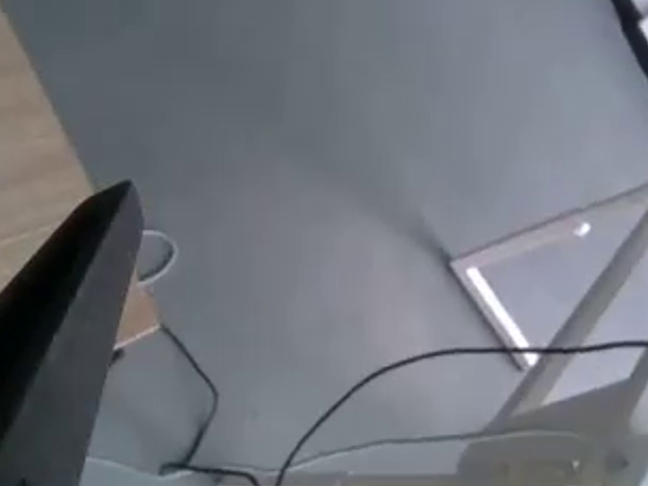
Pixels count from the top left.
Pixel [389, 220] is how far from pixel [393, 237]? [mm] 41 mm
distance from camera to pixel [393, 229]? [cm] 163.1 cm
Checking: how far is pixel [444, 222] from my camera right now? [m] 1.733 m
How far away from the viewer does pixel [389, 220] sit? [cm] 162.7 cm
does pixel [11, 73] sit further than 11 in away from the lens Yes
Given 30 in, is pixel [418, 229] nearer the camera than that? No
